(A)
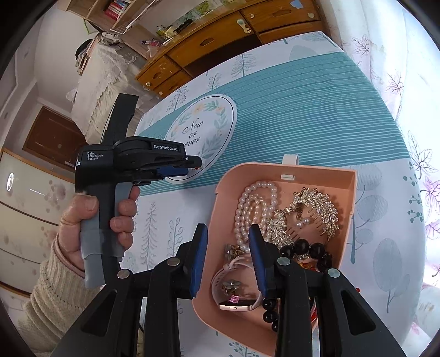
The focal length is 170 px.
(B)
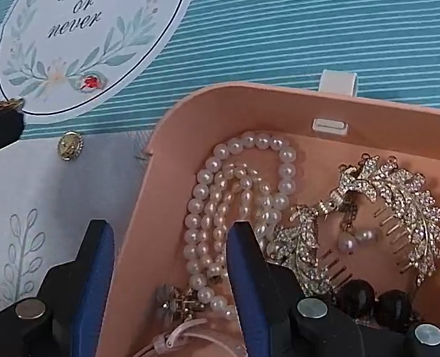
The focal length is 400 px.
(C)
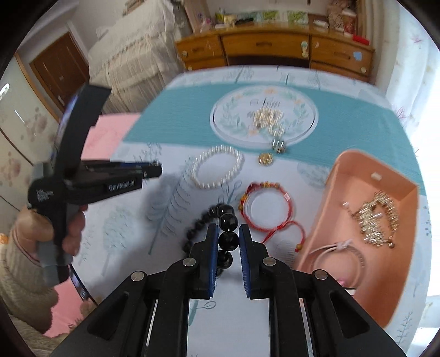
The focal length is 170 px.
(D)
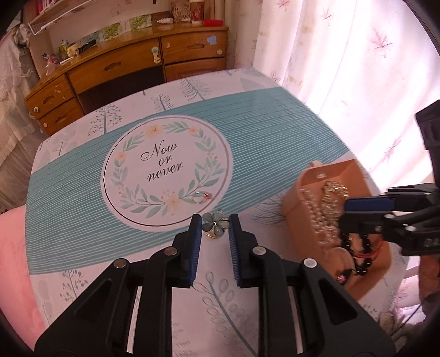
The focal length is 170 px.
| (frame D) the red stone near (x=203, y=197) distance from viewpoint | 210 millimetres. |
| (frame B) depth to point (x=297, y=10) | 207 millimetres. |
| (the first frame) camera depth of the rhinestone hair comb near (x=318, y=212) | 146 millimetres. |
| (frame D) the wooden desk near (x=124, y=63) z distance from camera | 602 millimetres. |
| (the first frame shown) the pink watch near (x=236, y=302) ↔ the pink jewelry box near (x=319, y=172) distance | 155 millimetres. |
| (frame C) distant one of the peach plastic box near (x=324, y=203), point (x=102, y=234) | Point (x=102, y=234). |
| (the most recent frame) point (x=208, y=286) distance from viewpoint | 152 millimetres. |
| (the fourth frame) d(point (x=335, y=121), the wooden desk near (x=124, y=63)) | 891 millimetres. |
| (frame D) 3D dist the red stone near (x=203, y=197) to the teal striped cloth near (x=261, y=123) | 173 millimetres. |
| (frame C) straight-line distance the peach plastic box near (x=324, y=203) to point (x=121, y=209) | 299 millimetres. |
